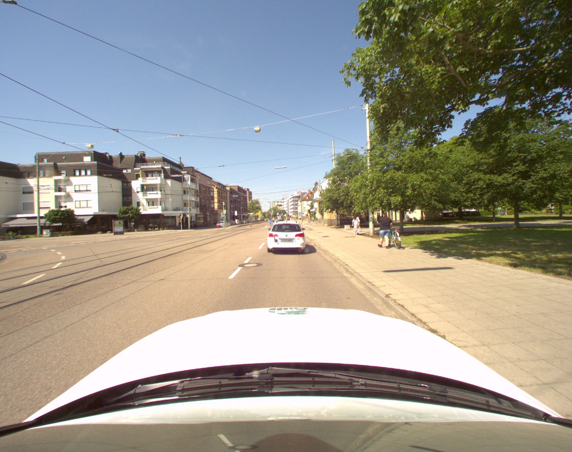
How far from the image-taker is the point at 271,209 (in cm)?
4776

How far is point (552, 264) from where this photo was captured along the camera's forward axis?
588 cm

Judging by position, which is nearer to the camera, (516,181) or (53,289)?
(53,289)

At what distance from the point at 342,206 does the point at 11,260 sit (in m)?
26.0

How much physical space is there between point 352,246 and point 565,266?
6529 millimetres

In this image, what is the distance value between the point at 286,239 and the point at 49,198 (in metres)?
51.5

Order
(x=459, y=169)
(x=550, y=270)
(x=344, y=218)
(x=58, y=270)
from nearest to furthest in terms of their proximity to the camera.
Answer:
(x=550, y=270), (x=58, y=270), (x=459, y=169), (x=344, y=218)

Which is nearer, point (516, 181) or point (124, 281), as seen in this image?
point (124, 281)

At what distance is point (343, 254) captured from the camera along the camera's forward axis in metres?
9.22

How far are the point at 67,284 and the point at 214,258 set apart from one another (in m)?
4.59

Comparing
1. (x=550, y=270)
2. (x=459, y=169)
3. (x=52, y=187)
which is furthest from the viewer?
(x=52, y=187)

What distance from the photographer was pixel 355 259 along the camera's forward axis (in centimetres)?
802

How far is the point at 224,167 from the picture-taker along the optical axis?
1843 cm

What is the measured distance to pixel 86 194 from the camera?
41.4m

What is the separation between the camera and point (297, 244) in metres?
9.85

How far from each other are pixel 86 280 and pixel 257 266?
498 centimetres

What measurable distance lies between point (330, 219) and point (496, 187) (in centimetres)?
1990

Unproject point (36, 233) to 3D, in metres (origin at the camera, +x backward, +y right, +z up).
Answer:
(-41.35, -43.01, -1.30)

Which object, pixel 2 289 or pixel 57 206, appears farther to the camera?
pixel 57 206

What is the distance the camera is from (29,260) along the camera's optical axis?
11.6 meters

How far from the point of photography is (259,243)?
15.3 m

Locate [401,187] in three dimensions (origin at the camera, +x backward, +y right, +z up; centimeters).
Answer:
(-1518, 735, 242)

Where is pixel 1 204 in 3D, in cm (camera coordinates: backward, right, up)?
(-3924, -4688, 346)
